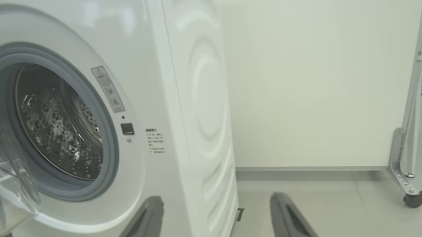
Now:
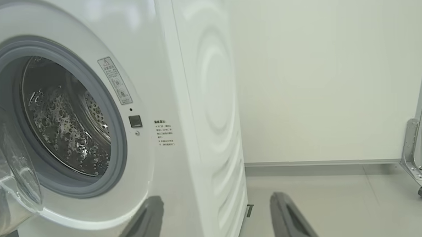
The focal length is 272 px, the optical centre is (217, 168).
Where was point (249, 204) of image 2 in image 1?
[240, 208]
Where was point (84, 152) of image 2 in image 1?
[77, 155]
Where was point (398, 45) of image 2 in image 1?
[386, 56]
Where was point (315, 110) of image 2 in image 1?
[306, 117]
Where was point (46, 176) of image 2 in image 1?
[38, 180]
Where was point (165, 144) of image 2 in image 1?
[156, 151]
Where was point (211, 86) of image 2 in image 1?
[202, 94]
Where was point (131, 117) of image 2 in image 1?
[123, 125]
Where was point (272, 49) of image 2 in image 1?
[264, 56]
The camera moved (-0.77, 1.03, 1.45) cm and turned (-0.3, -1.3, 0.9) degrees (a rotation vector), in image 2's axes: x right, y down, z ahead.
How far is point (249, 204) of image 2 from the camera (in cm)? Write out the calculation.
Same point in image 1: (240, 208)
Lens distortion: small
With the camera's turn undone = (240, 208) rotated by (0.3, 1.3, -0.9) degrees = (247, 206)
Parallax in x = 247 - 249 = -2 px, too small to triangulate
Depth by eye ~ 101.3 cm
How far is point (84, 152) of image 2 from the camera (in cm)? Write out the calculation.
Same point in image 1: (77, 155)
Lens distortion: small
With the camera's turn undone = (77, 155) rotated by (0.3, 1.3, -0.9) degrees = (84, 156)
Parallax in y = 156 - 152 = 4 px, too small to triangulate
Depth by eye ~ 62.3 cm
